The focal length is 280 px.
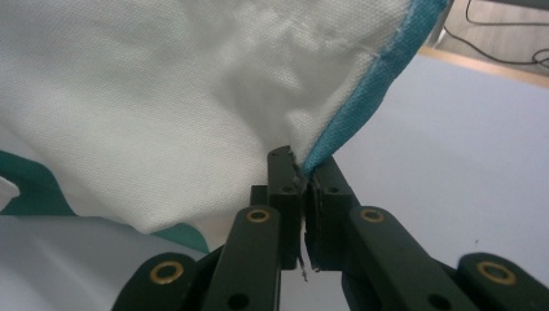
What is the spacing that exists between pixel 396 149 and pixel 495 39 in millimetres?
1858

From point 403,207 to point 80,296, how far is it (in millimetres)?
212

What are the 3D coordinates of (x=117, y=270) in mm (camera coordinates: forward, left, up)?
(175, 98, -72)

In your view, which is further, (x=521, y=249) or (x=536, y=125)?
(x=536, y=125)

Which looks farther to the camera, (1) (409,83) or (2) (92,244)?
(1) (409,83)

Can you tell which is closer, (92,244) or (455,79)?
(92,244)

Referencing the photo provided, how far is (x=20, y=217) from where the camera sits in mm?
201

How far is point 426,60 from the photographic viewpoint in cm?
30.7

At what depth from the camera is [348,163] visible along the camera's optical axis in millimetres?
220

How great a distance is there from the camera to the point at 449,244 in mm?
177

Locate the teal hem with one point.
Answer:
(363,104)

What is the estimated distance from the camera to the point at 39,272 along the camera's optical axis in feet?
0.576

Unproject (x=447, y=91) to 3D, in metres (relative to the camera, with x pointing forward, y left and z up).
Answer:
(0.273, -0.169, 0.062)

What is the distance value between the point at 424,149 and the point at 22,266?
0.295 m

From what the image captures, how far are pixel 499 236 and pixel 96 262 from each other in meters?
0.259

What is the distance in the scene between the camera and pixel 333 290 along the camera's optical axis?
0.534 ft

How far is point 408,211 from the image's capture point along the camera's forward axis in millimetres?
192

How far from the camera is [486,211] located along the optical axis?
19.0 centimetres
